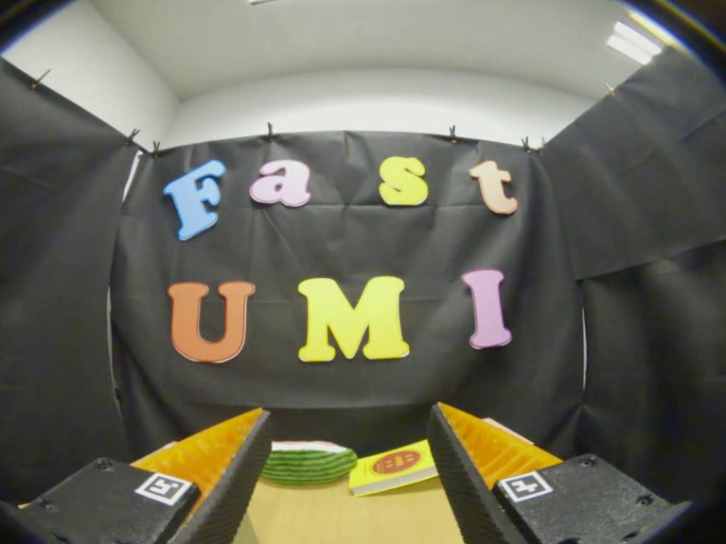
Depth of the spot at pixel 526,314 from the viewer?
1044 mm.

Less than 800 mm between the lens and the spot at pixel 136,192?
No.

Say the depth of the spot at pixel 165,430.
836 mm.

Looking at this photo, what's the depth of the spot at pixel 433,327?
1012 mm.

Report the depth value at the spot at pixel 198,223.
1121 mm.

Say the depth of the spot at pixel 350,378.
937 mm.

